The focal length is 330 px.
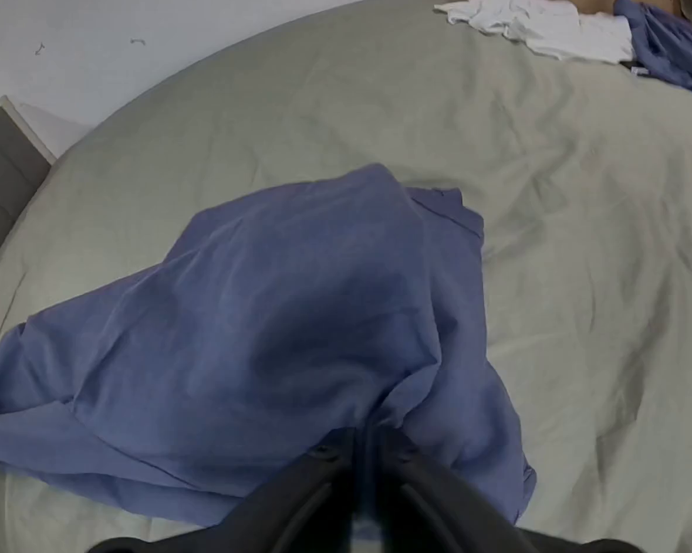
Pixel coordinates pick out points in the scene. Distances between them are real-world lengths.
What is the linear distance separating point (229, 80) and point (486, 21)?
44.3 cm

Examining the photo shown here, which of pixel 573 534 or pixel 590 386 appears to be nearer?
pixel 573 534

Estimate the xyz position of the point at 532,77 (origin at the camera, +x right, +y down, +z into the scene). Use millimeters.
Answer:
(193, -216, 279)

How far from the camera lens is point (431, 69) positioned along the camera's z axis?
33.1 centimetres

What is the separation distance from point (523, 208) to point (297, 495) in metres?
0.20

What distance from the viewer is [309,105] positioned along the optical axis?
0.34 m

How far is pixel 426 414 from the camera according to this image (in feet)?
0.39

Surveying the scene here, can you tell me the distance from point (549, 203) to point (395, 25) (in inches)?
19.72

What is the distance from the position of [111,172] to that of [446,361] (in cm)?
58.5

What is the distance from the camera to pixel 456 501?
0.205ft

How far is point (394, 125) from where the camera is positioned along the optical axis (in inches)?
10.78

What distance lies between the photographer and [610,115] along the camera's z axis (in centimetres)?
22.0

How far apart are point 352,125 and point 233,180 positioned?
12.1 cm

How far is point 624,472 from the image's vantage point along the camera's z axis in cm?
9.5

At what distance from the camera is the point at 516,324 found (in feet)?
0.50

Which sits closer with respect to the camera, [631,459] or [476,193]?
[631,459]

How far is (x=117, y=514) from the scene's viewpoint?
153mm

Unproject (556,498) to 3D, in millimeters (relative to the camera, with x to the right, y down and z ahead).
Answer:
(89, 94, 101)

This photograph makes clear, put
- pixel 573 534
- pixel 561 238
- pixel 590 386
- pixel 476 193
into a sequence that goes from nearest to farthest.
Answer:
pixel 573 534, pixel 590 386, pixel 561 238, pixel 476 193

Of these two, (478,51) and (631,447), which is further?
(478,51)

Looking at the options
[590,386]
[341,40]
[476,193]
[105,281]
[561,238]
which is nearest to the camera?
[590,386]

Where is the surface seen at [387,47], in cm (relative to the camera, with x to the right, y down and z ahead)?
(5.4, -33.4, 41.1)

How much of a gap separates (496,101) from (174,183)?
34.1cm
